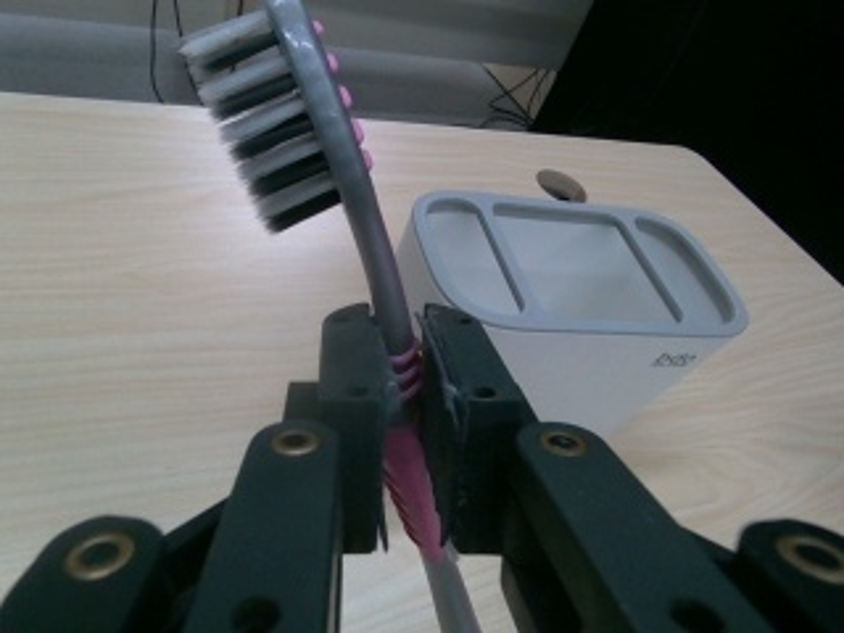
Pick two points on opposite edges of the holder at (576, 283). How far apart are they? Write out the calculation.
Physical span: about 13.1 cm
Edge pixels: (459, 191), (679, 379)
Span in the image = sqrt((679 - 459)^2 + (379 - 191)^2) = 289 px
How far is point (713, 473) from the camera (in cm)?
33.9
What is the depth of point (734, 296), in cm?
25.5
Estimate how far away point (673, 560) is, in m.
0.053
